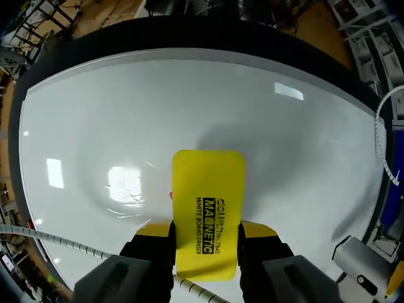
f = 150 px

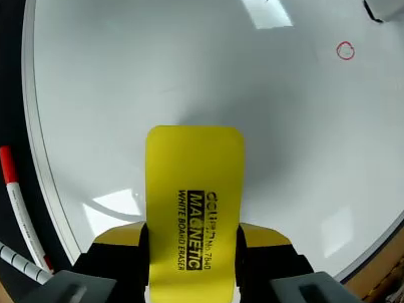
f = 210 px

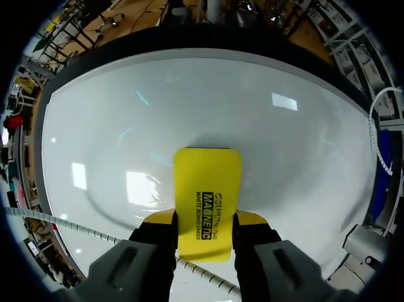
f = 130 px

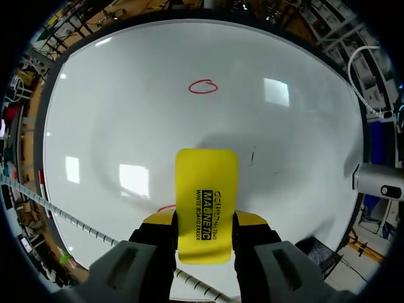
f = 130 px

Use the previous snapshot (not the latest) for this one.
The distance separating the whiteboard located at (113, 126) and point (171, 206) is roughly 11 cm.
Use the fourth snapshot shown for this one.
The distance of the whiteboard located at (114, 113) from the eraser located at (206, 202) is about 16 cm.
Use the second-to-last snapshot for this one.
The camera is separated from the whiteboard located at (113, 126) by 12 cm.
